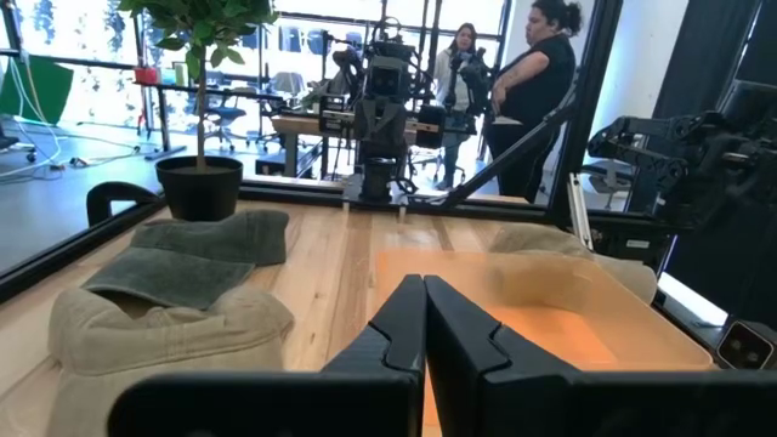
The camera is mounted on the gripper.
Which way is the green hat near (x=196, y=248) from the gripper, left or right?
left
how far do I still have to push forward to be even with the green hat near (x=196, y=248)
roughly 313 mm
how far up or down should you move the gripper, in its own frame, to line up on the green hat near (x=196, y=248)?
down by 125 mm
